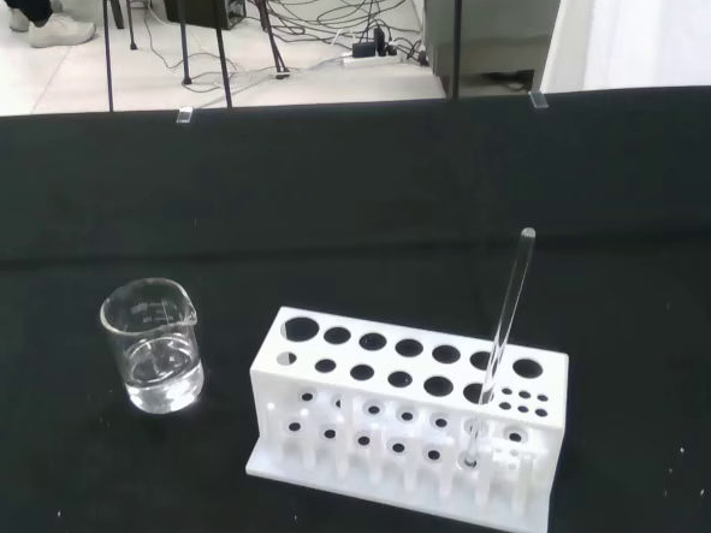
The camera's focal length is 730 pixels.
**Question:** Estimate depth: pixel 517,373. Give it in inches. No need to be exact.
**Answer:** 22

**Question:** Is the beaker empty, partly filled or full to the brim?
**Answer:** Partly filled

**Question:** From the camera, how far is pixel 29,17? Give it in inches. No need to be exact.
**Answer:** 120

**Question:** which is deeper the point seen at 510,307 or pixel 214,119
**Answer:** pixel 214,119

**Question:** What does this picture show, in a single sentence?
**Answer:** It shows some simple laboratory equipment set out on a black surface, with a cable-strewn floor in the background.

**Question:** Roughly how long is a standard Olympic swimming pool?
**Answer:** 50 metres

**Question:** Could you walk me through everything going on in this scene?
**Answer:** A black-covered surface holds a clear glass beaker with some clear liquid in it and a white rack full of holes, with a clear glass rod leaning in one of them. Beyond the edge of the black surface there is a pale floor with tangled cables, thin dark legs of stands or furniture, and someone's light-coloured shoes in the corner.

